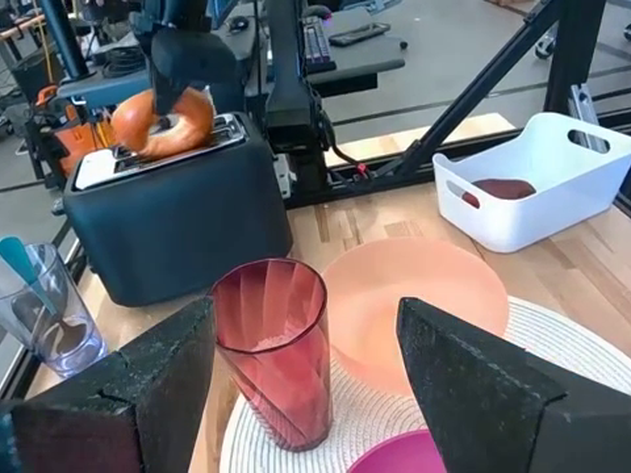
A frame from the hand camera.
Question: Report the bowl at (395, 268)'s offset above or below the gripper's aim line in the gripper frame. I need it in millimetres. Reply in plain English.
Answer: The TCP, moving up or down in the gripper's frame to center on the bowl at (395, 268), needs to go 133 millimetres down.

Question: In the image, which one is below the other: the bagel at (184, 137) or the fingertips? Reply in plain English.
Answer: In the image, the fingertips are below the bagel at (184, 137).

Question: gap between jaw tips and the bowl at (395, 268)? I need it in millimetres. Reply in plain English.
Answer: From the fingertips, the distance to the bowl at (395, 268) comes to 380 millimetres.

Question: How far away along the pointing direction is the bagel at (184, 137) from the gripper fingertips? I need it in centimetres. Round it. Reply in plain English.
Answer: The along-axis distance from the fingertips to the bagel at (184, 137) works out to 38 centimetres.

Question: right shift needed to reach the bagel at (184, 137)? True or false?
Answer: false

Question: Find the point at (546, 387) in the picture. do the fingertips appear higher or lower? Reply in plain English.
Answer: The fingertips are higher in the picture.

